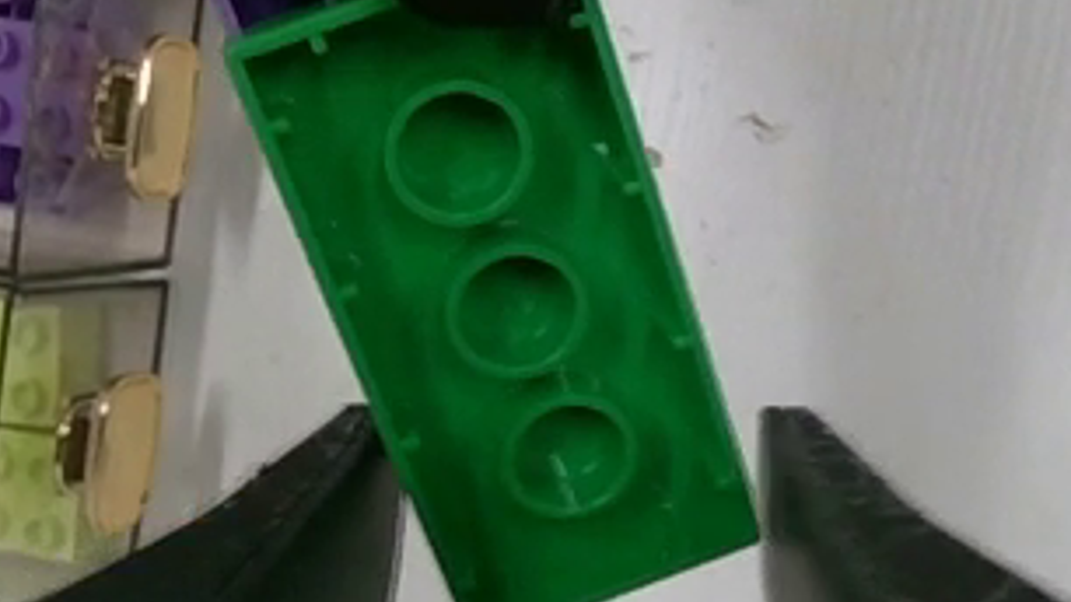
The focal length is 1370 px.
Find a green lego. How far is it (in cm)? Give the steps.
Position in the image: (463, 180)
Edge pixels: (348, 346), (668, 221)
Size in pixels = √((668 − 348)² + (346 − 221)²) = 344 px
Physical size ≈ 3.1 cm
Distance = focal length × physical size ÷ size in pixels = 1370 × 3.1 ÷ 344 = 12.3 cm
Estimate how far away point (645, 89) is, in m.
0.333
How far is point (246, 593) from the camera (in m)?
0.097
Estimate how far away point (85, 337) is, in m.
0.326
